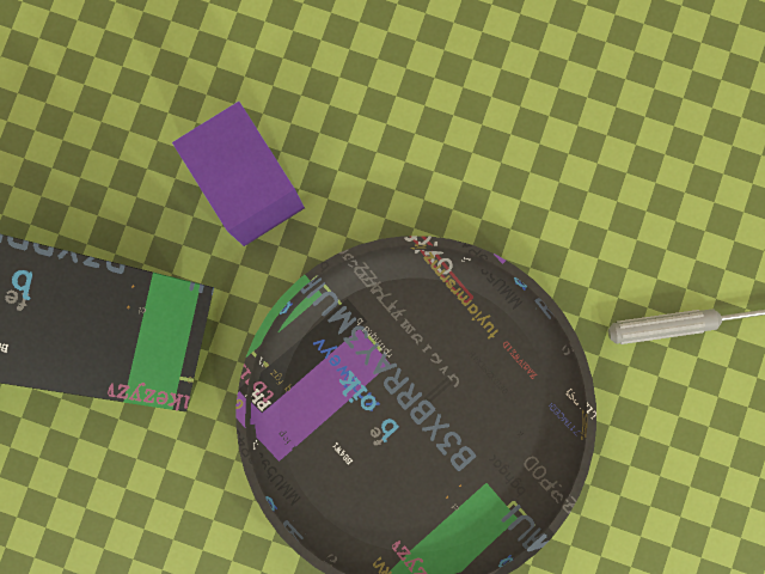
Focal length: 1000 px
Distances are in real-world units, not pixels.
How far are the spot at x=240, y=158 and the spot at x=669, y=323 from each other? Approx. 235mm
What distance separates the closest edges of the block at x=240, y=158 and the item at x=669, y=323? Approx. 173mm
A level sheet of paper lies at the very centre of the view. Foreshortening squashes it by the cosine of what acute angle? Approx. 6°
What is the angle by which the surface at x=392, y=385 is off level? Approx. 0°
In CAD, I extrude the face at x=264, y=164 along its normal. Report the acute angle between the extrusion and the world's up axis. Approx. 0°
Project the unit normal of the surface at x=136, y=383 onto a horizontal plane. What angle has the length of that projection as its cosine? Approx. 48°
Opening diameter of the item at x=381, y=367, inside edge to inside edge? Approx. 173mm
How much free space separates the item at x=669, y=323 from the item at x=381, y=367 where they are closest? Approx. 21mm
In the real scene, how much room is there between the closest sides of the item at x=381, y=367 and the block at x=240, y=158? Approx. 33mm
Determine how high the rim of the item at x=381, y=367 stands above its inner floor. Approx. 17mm
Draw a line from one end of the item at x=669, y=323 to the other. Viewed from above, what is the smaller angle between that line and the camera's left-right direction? Approx. 8°
